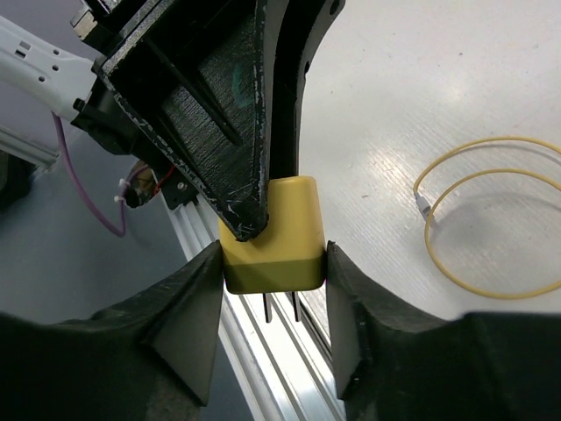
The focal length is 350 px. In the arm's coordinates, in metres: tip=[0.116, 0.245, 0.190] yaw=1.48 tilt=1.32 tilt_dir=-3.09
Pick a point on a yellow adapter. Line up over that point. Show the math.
Yellow adapter: at (281, 260)
Where the gripper would land: (275, 251)
Gap right in the picture ≈ 0.011 m
Gap up in the picture ≈ -0.008 m
Picture right, in the arm's axes = (cos(yaw), sin(yaw)) = (cos(1.48), sin(1.48)) = (0.091, 0.996)
Picture up, in the arm's axes = (-sin(yaw), cos(yaw)) = (-0.996, 0.091)
Move = gap right × picture right + gap up × picture up = 0.011 × (0.091, 0.996) + (-0.008) × (-0.996, 0.091) = (0.009, 0.010) m
Target = tip + move = (0.116, 0.245) + (0.009, 0.010) = (0.125, 0.255) m
Distance to move = √(0.009² + 0.010²) = 0.013 m
Lined up to begin with (within 0.02 m)? 0.013 < 0.02, so yes
